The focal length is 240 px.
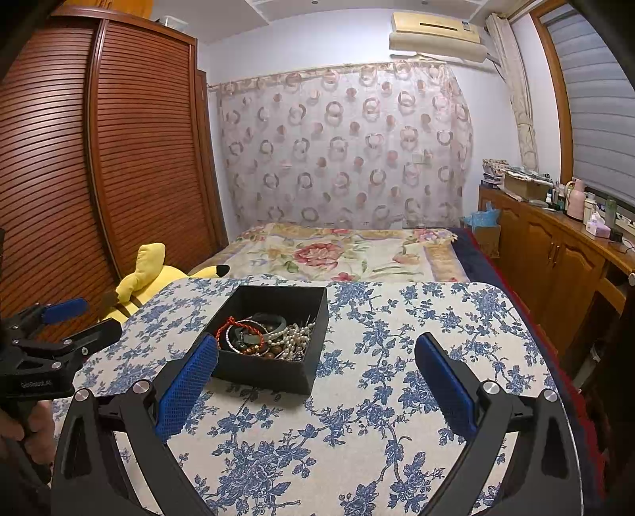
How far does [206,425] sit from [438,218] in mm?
2253

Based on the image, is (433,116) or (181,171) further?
(433,116)

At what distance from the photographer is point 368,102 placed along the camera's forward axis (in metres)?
1.70

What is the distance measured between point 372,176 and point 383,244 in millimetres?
977

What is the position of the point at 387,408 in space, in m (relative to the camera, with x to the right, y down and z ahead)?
(0.070, 0.139, 0.207)

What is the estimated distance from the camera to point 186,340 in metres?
0.32

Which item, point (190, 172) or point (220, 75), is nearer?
point (190, 172)

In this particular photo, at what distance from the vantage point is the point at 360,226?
7.230 feet

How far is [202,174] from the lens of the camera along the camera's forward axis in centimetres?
125.1

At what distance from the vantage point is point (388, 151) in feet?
6.10

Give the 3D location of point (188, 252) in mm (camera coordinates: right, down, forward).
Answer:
(-696, -84, 1205)

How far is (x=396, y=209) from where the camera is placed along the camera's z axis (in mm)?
2071

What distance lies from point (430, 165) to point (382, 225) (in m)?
0.71

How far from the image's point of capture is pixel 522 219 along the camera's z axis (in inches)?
46.15

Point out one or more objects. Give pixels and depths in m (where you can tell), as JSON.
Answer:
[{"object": "louvred wardrobe", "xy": [118, 158], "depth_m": 0.674}, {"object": "patterned curtain", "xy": [341, 146], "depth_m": 1.927}, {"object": "wooden cabinet", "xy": [556, 270]}]

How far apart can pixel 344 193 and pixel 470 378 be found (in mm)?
2164

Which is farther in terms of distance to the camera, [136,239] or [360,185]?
[360,185]

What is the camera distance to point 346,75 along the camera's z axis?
161.6 cm
